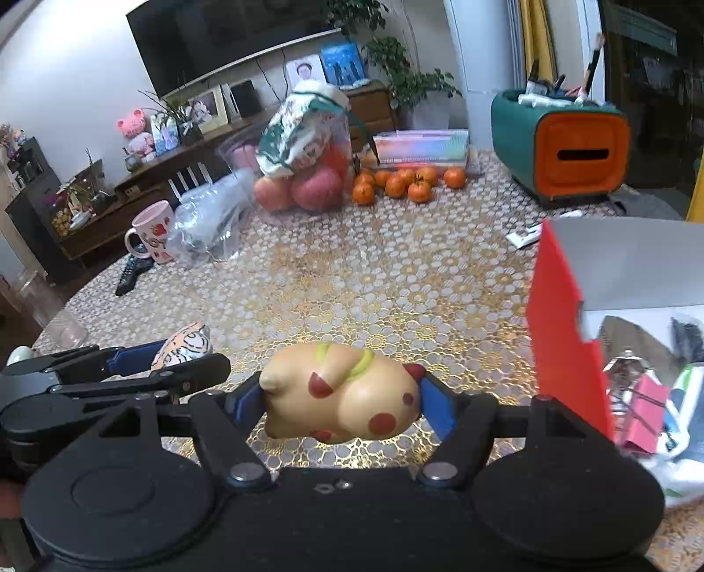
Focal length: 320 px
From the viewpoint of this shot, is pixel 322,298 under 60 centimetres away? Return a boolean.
true

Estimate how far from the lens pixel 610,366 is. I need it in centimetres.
18.2 centimetres

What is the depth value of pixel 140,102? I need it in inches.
57.9 inches

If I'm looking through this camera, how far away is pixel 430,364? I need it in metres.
0.275 metres

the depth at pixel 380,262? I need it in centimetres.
38.9 centimetres

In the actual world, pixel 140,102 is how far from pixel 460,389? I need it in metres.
2.254 metres

